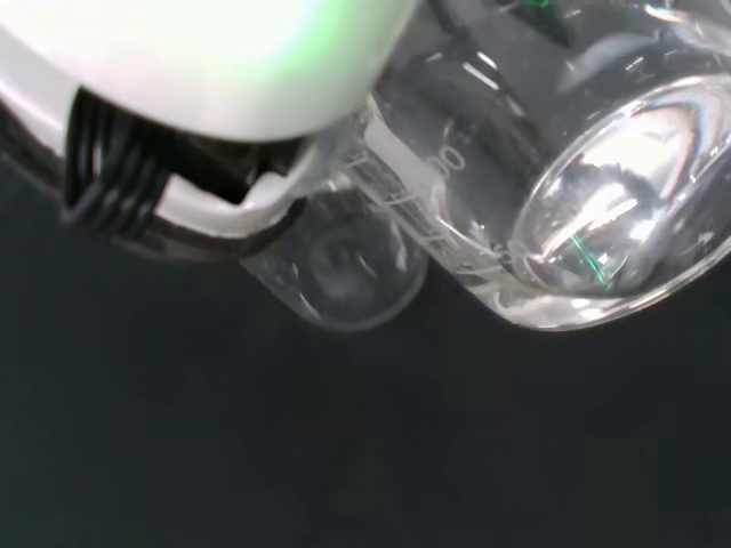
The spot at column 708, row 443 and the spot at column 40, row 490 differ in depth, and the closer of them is the spot at column 708, row 443.
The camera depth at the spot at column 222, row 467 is 270 mm.
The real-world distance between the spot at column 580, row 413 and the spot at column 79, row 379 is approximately 214 mm.
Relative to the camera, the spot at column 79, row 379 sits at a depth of 312 mm.
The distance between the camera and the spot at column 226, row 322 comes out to 298 mm.
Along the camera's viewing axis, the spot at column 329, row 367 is 272 mm out.
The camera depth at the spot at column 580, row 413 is 233 mm.
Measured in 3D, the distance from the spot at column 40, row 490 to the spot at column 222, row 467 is 85 mm.
